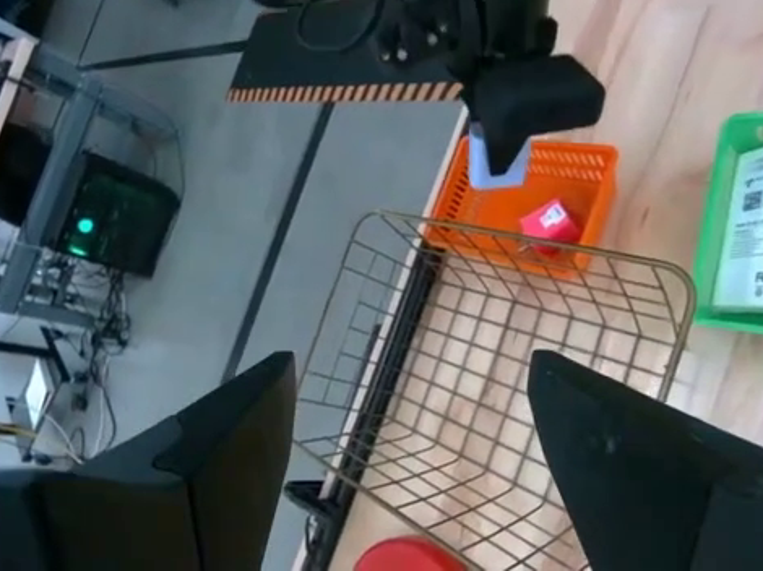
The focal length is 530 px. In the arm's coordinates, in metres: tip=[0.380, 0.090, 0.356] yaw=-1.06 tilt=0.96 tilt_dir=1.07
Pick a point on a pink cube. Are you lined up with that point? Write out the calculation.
Pink cube: pixel (546, 219)
Spot straight below the gripper: (690, 475)
Error right in the image ≈ -0.059 m
Error up in the image ≈ 0.211 m
Image right, in the arm's axes = (cos(yaw), sin(yaw)) = (cos(-1.06), sin(-1.06)) = (0.489, -0.872)
Image up, in the arm's axes = (-sin(yaw), cos(yaw)) = (0.872, 0.489)
Move = error right × image right + error up × image up = -0.059 × (0.489, -0.872) + 0.211 × (0.872, 0.489) = (0.155, 0.155) m
Goal = tip + move = (0.380, 0.090) + (0.155, 0.155) = (0.535, 0.245) m
Distance to move = √(0.155² + 0.155²) = 0.219 m
Lined up (within 0.02 m)? 0.219 ≥ 0.02, so no
